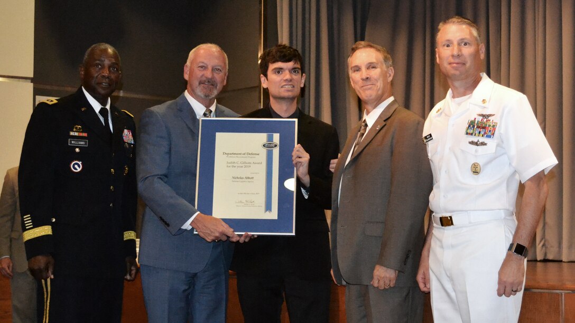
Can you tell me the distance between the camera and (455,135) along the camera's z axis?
2488 millimetres

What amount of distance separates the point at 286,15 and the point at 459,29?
9.18 feet

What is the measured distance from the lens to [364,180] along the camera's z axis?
105 inches

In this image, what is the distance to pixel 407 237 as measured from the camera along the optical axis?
2.52 meters

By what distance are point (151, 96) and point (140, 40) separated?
494mm

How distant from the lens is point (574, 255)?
412 centimetres

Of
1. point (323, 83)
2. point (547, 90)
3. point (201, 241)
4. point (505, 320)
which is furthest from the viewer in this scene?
point (323, 83)

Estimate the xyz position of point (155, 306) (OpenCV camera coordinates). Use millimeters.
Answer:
(-608, 669, 2734)

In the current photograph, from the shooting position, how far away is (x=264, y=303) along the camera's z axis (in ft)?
9.21

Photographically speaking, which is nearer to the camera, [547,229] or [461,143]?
[461,143]

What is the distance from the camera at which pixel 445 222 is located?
246cm

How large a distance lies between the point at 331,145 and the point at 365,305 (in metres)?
0.85

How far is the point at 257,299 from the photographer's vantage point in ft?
9.20

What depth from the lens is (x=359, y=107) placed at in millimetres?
5082

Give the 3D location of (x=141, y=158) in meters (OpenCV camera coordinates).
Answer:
(-0.70, -0.01, 2.84)

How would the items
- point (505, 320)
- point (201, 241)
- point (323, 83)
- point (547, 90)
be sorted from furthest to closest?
1. point (323, 83)
2. point (547, 90)
3. point (201, 241)
4. point (505, 320)

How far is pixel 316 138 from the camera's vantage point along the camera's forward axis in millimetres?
3033

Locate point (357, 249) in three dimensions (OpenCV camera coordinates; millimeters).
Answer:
(312, 392, 2650)

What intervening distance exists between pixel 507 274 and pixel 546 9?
262 cm

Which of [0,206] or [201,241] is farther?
[0,206]

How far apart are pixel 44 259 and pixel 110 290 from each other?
0.36m

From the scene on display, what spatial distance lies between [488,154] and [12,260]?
342cm

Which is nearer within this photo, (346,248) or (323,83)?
(346,248)
